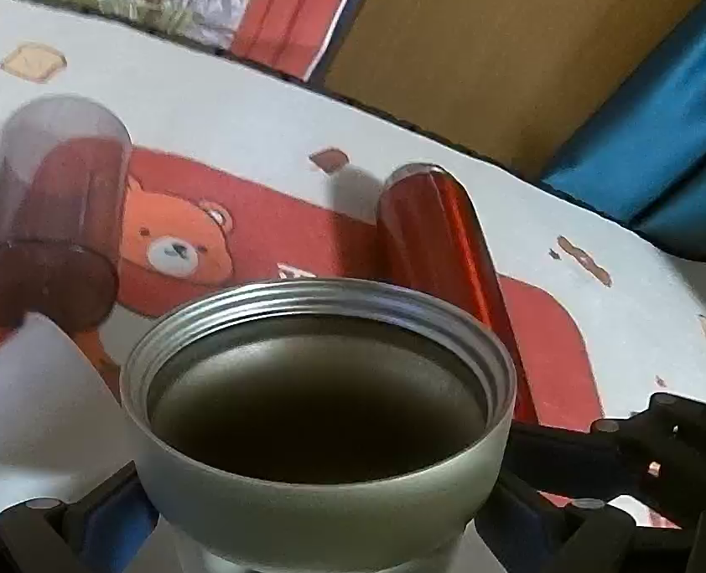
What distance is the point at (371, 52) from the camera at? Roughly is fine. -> Depth: 0.67 metres.
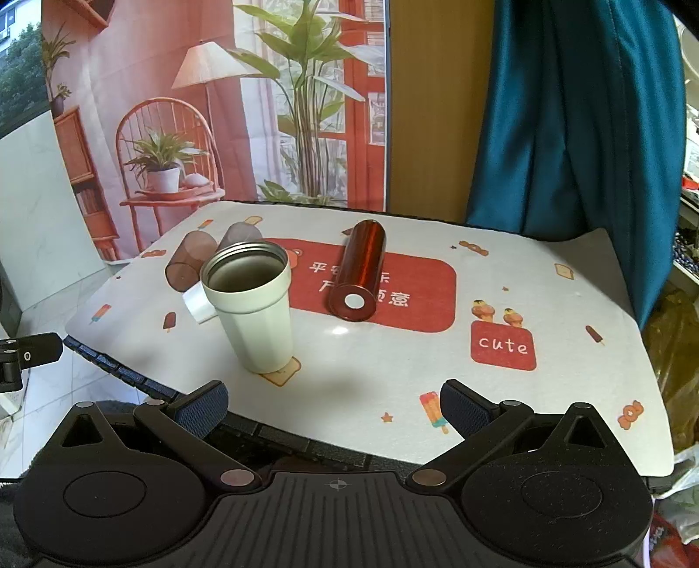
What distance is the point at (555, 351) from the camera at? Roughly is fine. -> Depth: 0.37 metres.
